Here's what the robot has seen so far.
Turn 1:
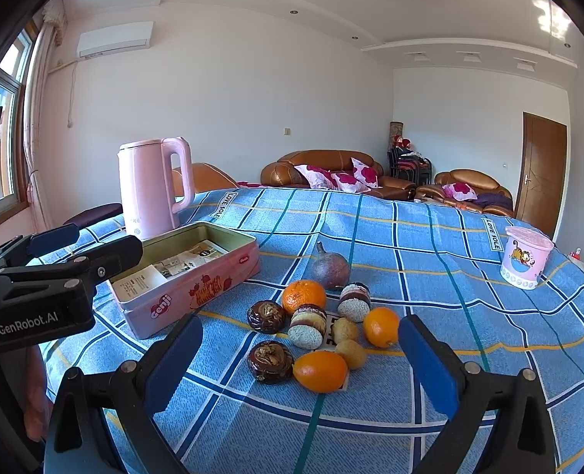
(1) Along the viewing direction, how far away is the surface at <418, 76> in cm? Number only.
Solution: 320
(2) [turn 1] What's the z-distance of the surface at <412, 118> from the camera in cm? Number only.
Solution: 363
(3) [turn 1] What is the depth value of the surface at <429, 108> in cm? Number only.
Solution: 327
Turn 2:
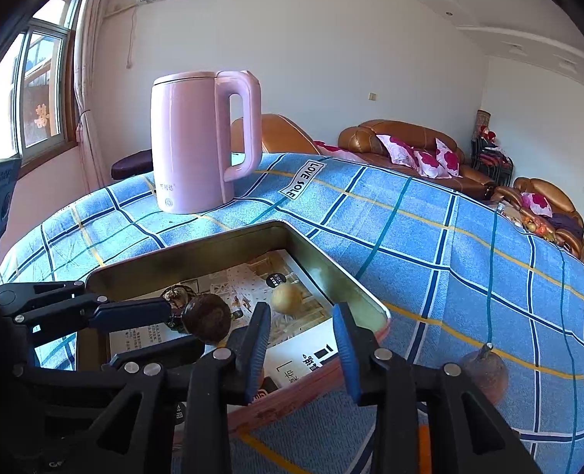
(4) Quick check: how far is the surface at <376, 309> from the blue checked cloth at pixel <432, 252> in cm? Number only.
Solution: 16
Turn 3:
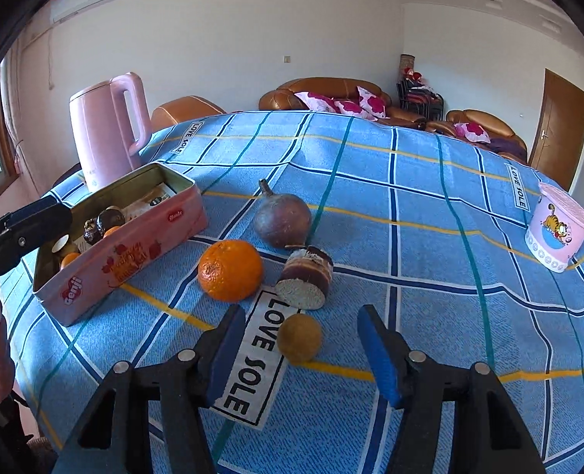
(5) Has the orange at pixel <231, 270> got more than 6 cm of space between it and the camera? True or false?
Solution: True.
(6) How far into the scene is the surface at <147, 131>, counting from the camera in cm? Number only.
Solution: 35
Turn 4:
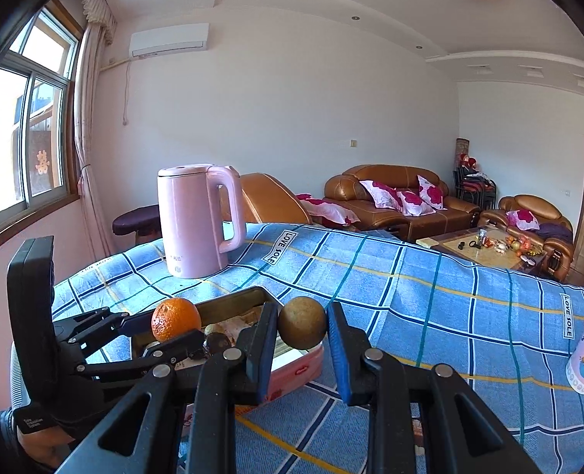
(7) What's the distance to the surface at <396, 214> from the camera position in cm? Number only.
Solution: 205
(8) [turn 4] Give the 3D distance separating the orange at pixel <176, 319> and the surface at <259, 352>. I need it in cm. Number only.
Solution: 12
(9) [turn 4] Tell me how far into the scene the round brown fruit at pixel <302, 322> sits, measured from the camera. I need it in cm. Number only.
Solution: 11
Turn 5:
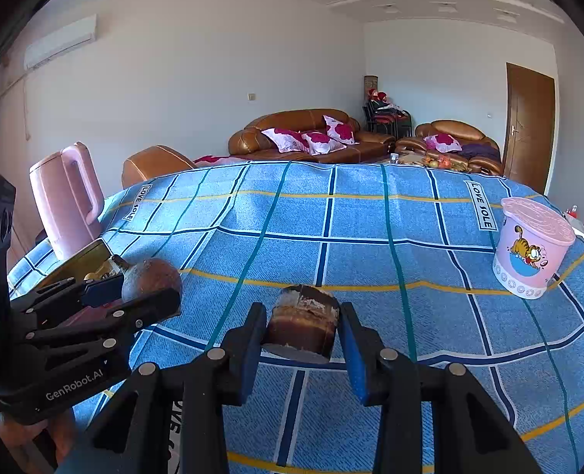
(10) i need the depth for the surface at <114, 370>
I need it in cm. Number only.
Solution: 7
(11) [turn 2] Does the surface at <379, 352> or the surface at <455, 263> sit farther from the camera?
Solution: surface at <455, 263>
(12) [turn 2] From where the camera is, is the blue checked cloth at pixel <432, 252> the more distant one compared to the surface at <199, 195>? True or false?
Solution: False.
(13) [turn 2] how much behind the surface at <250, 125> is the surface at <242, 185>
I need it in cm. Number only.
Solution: 12
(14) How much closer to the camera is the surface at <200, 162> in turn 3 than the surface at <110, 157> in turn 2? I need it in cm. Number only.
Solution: 127
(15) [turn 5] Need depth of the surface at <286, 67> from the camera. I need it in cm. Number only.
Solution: 251
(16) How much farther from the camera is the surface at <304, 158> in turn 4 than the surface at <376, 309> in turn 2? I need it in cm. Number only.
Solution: 232
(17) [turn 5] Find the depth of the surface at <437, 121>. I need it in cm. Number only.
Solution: 278
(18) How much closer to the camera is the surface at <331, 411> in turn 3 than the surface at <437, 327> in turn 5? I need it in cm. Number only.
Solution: 5
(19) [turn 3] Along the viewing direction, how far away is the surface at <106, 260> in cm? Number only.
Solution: 16
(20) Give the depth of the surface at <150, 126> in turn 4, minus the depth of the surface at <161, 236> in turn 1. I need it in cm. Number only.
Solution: 143
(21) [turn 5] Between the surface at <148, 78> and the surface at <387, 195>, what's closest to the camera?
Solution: surface at <387, 195>
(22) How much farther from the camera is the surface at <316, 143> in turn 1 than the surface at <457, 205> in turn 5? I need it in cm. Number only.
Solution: 280
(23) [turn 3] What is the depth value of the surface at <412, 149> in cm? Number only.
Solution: 31
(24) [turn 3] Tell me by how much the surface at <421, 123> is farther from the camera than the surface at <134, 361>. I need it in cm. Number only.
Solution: 253
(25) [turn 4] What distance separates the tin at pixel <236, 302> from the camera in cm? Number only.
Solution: 32
